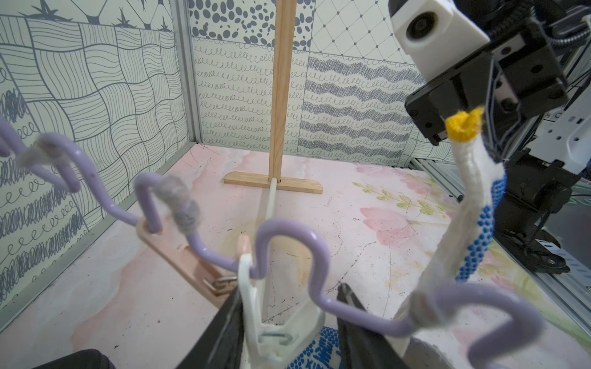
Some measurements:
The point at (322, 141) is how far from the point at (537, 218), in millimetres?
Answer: 498 mm
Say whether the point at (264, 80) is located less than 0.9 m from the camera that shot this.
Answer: yes
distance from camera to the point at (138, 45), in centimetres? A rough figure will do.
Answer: 41 cm
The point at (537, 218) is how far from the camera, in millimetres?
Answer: 373 mm
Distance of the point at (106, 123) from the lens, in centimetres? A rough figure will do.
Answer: 35 cm
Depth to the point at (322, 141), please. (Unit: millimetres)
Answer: 688 mm
